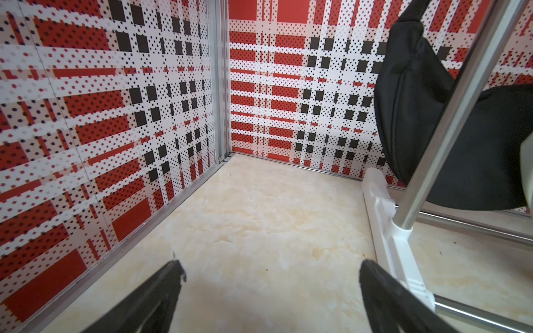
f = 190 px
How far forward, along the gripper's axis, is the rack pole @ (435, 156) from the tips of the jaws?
12.4 centimetres
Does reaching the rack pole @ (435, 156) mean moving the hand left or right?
Right
